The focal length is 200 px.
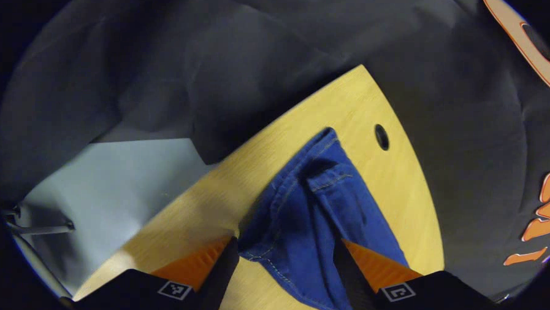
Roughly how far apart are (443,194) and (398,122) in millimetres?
320

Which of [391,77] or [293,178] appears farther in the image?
[391,77]

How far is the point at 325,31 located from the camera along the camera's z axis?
424 millimetres

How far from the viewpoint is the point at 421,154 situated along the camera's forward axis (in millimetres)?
463

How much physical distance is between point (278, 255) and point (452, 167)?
559 millimetres

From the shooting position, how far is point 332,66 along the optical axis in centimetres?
50.8

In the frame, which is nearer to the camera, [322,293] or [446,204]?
[322,293]

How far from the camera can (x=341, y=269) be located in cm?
11.9

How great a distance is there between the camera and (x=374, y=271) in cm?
8.5

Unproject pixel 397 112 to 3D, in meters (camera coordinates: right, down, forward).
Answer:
(0.334, -0.137, 0.451)

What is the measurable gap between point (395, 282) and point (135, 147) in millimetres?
1052

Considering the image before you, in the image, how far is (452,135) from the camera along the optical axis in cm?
35.3

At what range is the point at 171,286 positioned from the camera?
6.5 cm

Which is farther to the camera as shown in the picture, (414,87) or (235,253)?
(414,87)

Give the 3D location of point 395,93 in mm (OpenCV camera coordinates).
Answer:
(314, -187, 425)

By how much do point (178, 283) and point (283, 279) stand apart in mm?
131

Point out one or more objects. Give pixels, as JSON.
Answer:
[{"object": "jeans", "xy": [306, 213]}, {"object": "wooden table", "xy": [201, 210]}, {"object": "black cloth wall", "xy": [238, 38]}]

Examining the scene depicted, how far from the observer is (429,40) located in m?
0.254
